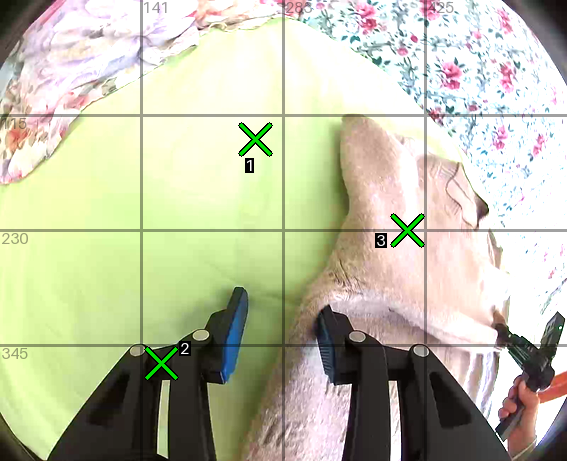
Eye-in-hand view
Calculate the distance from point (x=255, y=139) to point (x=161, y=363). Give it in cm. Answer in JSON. {"value_cm": 16.2}
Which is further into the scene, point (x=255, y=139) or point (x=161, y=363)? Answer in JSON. {"value": "point (x=255, y=139)"}
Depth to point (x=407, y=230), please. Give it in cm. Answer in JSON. {"value_cm": 15.4}
